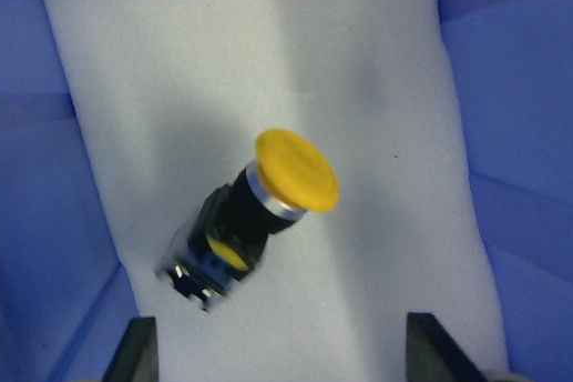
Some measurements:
How wide is the yellow cap at x=295, y=170, so I know how far to open the claw? In metres, please.
0.035 metres
What is the distance between the camera and the yellow cap at x=295, y=170? In metres, please.
0.189 metres
